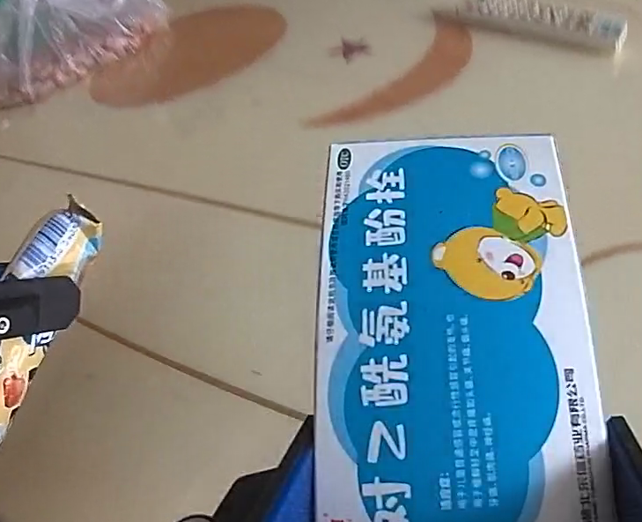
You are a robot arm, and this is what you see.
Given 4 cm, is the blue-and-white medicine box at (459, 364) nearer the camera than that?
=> No
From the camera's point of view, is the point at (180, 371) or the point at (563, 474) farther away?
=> The point at (180, 371)
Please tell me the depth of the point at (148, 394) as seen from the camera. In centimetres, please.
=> 24.7 cm
